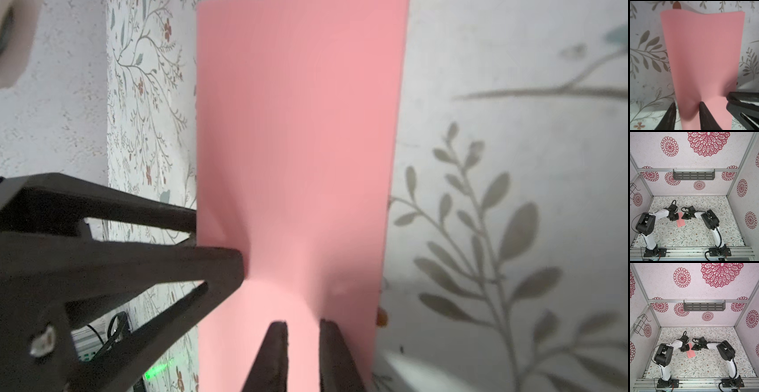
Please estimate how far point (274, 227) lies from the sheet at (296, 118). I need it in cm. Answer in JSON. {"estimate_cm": 4.0}
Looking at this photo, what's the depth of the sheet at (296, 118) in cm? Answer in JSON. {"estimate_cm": 9.8}
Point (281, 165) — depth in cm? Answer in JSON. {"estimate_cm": 10.6}
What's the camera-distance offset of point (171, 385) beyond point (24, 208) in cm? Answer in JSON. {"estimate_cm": 15.9}
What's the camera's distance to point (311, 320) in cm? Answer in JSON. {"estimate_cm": 10.6}
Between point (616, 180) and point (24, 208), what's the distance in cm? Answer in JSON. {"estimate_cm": 17.2}
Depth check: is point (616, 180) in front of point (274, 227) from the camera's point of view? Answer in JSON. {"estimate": true}
